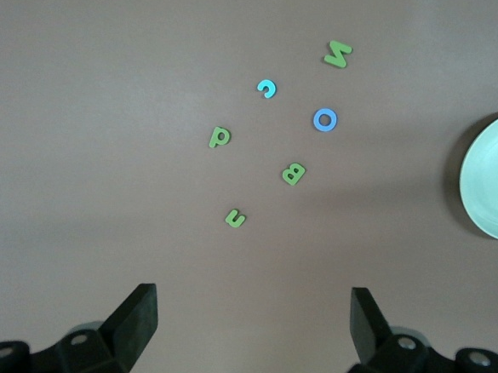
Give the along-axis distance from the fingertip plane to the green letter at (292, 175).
13.3 inches along the approach axis.
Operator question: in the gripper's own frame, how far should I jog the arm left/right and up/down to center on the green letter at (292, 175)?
The gripper should go 1.4 inches right and 1.5 inches up.
